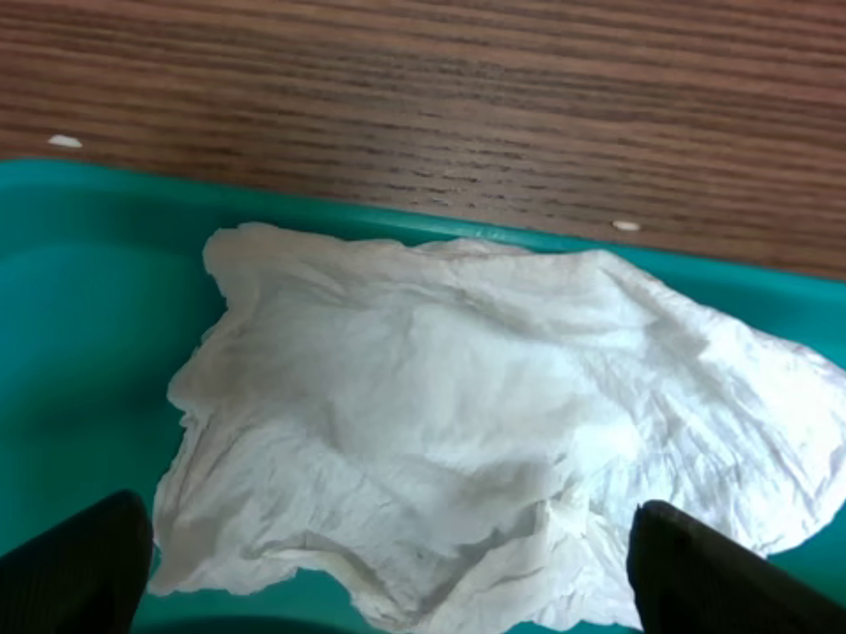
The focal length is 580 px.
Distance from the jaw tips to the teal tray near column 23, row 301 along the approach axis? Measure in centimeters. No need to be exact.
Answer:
4 cm
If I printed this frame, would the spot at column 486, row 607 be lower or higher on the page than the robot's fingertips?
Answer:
Lower
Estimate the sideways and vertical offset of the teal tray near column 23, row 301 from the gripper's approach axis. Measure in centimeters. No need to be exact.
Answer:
Left: 8 cm and up: 2 cm
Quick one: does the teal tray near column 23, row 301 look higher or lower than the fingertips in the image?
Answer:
Higher
